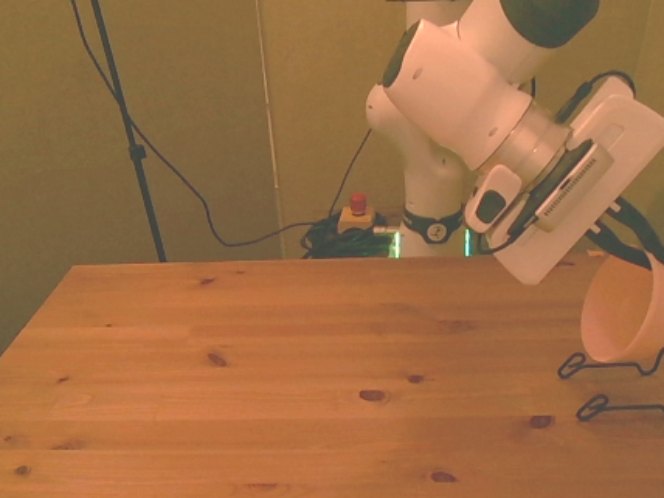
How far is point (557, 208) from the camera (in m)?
0.600
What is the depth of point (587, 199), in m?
0.594
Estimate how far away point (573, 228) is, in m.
0.604
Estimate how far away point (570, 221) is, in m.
0.602
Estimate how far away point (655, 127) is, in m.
0.565
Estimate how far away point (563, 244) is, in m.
0.610
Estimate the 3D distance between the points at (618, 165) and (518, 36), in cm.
15.1
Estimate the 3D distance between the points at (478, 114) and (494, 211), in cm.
9.4
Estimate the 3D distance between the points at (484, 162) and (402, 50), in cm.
12.9
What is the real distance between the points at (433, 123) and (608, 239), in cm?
21.0
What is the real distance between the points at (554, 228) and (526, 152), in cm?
8.8
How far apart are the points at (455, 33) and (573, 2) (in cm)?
11.9
